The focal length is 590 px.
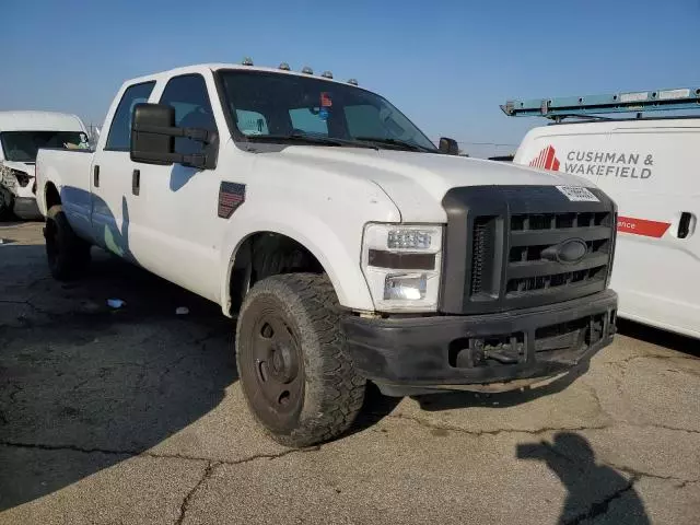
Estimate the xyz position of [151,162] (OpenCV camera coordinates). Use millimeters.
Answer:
(-1249, -630, 3717)

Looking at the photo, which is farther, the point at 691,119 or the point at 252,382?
the point at 691,119

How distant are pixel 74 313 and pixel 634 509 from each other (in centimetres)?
454

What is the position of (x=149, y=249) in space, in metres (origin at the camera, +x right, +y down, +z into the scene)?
(-1.46, -0.09, 4.31)

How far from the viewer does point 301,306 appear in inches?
110

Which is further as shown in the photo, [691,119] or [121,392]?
[691,119]

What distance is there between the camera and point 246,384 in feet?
10.8

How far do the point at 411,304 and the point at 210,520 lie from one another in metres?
1.23

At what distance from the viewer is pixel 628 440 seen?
3.36 meters

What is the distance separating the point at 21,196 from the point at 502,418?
10399 millimetres

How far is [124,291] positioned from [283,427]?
3667 mm

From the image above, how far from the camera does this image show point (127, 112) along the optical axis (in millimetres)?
4980

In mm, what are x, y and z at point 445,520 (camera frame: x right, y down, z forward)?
(410, 1103, 2529)

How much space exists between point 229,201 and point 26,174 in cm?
917

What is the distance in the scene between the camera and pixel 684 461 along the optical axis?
3.15m

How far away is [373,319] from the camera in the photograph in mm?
2523

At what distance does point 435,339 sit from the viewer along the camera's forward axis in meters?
2.48

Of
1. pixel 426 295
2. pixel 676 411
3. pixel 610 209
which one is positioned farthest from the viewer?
pixel 676 411

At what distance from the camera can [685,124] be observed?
4469 mm

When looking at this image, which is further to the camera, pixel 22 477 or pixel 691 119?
pixel 691 119

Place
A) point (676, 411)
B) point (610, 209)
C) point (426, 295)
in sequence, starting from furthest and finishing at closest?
point (676, 411), point (610, 209), point (426, 295)

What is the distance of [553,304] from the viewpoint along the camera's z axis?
2.90 meters

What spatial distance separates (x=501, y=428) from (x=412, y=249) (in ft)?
4.86
